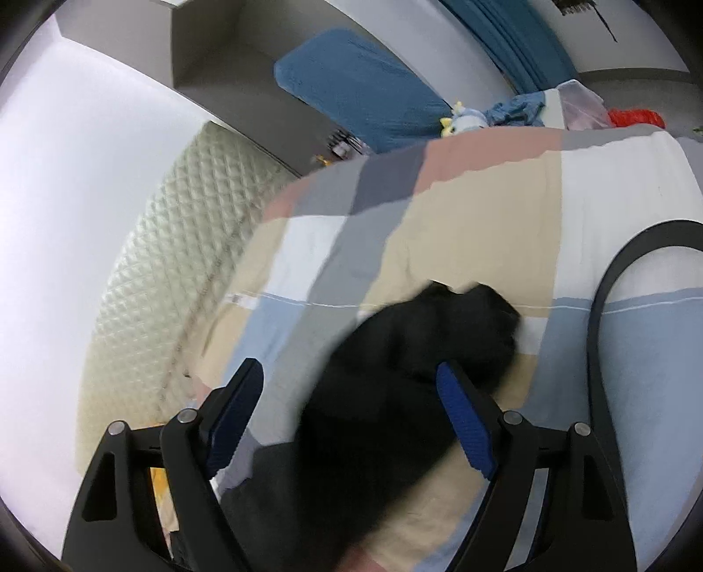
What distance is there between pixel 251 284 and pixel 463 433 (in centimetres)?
61.0

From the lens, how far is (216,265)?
2.757 ft

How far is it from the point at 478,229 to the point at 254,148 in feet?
2.856

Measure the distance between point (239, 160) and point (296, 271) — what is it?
56.7 cm

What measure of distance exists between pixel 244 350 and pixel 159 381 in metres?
0.554

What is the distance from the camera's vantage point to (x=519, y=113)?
18.78 inches

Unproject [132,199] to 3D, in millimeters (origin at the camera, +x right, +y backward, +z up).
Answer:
(-812, -727, 343)

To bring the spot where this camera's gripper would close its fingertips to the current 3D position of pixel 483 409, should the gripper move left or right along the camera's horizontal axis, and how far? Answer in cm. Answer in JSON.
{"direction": "right", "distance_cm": 4.3}

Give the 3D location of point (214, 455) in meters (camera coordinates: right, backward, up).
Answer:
(-0.039, -0.061, -0.048)

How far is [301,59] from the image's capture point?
1.591ft

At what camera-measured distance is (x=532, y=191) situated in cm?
23.9

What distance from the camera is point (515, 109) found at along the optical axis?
49.4cm

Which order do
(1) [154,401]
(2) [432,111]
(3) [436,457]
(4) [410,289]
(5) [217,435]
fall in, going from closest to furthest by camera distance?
1. (5) [217,435]
2. (3) [436,457]
3. (4) [410,289]
4. (2) [432,111]
5. (1) [154,401]

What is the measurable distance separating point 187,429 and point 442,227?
0.340 metres

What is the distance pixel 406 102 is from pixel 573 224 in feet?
2.100

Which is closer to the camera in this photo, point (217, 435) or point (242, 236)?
point (217, 435)

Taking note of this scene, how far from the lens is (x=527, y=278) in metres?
0.209

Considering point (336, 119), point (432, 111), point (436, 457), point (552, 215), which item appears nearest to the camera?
point (436, 457)

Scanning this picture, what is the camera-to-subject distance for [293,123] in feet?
3.021

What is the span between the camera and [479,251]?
26.7 centimetres

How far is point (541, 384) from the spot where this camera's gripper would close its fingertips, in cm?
15.0

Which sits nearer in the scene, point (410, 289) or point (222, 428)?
point (222, 428)

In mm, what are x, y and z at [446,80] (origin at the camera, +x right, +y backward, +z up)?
(370, -749, 797)

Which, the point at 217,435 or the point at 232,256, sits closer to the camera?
the point at 217,435

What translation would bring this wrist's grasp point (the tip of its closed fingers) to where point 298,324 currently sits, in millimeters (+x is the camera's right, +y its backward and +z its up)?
(-92, -354, -25)

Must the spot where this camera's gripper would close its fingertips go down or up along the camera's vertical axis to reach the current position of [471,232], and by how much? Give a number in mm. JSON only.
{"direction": "up", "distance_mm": 104}

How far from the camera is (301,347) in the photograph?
0.444 meters
